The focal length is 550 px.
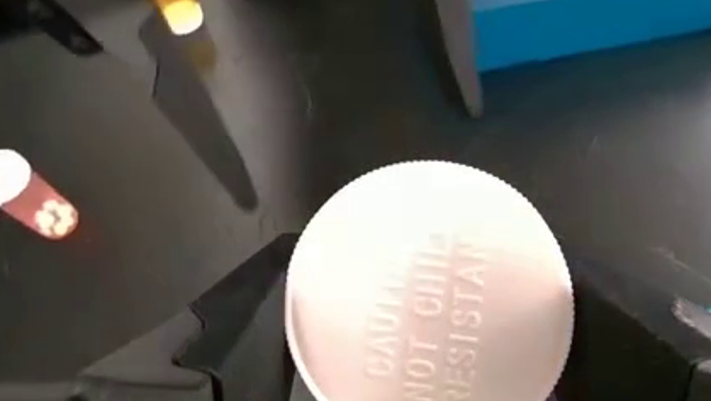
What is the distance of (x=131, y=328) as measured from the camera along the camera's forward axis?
0.970 feet

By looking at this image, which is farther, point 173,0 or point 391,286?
point 173,0

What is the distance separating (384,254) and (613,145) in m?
0.288

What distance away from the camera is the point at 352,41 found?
14.54 inches

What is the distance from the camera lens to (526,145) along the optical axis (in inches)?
12.99

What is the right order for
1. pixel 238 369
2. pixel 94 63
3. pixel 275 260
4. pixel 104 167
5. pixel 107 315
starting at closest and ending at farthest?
pixel 238 369 < pixel 275 260 < pixel 107 315 < pixel 104 167 < pixel 94 63

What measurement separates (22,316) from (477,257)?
0.298 meters

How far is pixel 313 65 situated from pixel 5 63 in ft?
0.695

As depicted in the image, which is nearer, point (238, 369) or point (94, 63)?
point (238, 369)

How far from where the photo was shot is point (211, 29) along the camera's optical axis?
1.248ft

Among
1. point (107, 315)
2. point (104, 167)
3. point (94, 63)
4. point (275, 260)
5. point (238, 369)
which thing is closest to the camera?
point (238, 369)

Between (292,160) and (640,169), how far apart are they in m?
0.207

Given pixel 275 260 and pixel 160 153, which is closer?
pixel 275 260

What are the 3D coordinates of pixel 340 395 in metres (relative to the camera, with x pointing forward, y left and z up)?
(0.085, 0.002, -0.029)

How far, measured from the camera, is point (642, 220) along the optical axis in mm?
306

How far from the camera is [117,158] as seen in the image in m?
0.340

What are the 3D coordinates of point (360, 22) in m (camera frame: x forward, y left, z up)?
(0.376, -0.004, 0.123)

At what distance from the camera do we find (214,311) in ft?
0.243

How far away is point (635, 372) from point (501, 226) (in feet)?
0.084

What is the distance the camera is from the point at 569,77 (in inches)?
13.73

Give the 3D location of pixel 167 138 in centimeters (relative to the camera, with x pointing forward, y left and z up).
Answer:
(34.4, 11.6, 3.9)

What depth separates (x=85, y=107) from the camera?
357 mm
